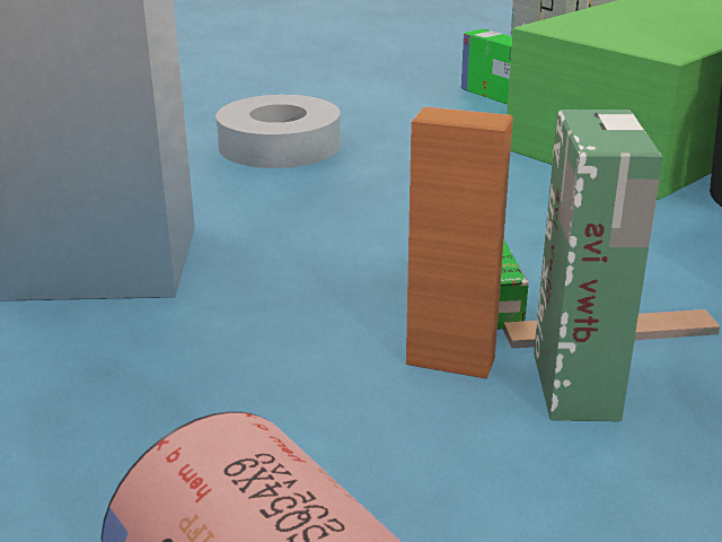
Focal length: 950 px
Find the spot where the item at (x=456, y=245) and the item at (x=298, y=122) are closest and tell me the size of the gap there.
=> Approx. 18.7 centimetres.
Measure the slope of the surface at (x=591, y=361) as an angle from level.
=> Approx. 90 degrees.
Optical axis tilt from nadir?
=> Approx. 62 degrees.
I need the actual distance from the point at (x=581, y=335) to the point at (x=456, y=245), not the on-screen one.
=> Approx. 5.0 centimetres.
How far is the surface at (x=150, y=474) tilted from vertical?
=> Approx. 56 degrees.
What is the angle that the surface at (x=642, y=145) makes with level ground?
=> Approx. 0 degrees.
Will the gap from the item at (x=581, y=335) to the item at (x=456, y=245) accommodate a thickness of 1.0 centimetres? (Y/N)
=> Y.
